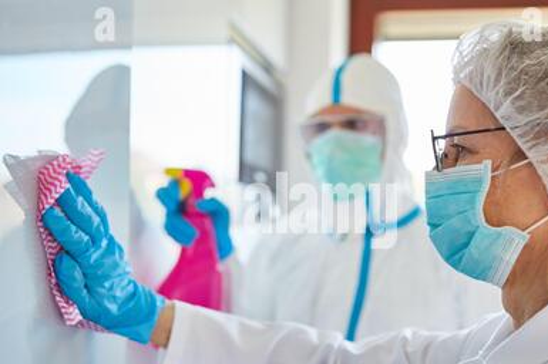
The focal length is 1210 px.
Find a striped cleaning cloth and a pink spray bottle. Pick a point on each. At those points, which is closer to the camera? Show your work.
Striped cleaning cloth: at (50, 245), depth ≈ 153.4 cm
Pink spray bottle: at (197, 255), depth ≈ 210.5 cm
Depths: 153.4 < 210.5
Closer to the camera: striped cleaning cloth
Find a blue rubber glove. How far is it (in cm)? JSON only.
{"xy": [98, 266], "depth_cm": 158.9}
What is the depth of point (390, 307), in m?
2.32
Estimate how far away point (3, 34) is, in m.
1.43
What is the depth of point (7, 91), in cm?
145.0
